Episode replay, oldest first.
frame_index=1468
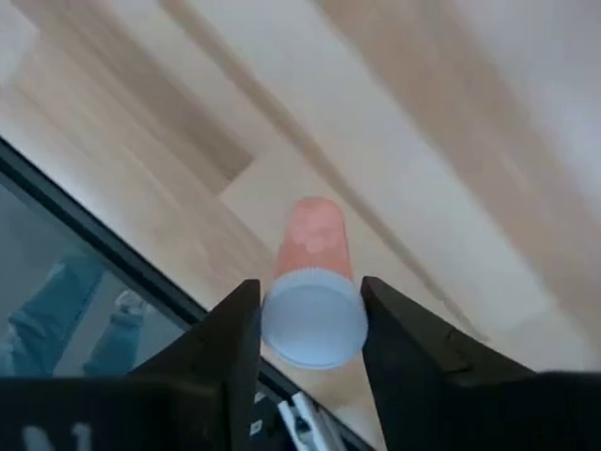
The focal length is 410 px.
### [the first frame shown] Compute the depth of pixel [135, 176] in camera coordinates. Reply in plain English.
The distance from the camera to pixel [135, 176] comes out to 18.4 centimeters.

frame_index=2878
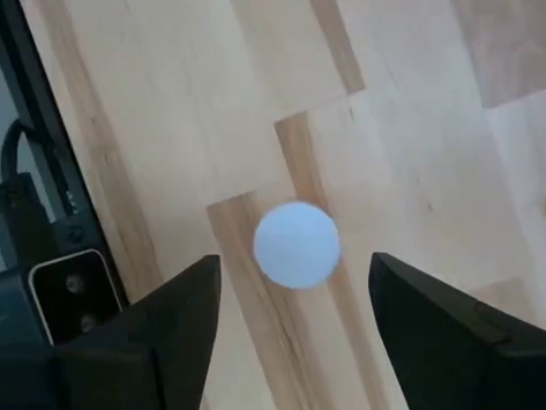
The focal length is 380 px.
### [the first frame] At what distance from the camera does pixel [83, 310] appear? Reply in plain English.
Seen from the camera, pixel [83, 310] lies at a depth of 21.7 centimeters.

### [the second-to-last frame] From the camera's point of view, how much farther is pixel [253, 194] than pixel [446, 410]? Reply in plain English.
The depth of pixel [253, 194] exceeds that of pixel [446, 410] by 12.5 centimeters.

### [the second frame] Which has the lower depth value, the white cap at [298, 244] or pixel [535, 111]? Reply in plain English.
Weighing the white cap at [298, 244] against pixel [535, 111] for camera distance, the nearer is the white cap at [298, 244].

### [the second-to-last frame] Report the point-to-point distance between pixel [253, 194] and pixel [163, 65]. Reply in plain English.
Going straight from pixel [253, 194] to pixel [163, 65] covers 6.7 centimeters.

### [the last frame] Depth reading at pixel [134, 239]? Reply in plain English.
The camera is separated from pixel [134, 239] by 18.1 centimeters.

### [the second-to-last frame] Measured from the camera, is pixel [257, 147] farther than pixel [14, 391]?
Yep

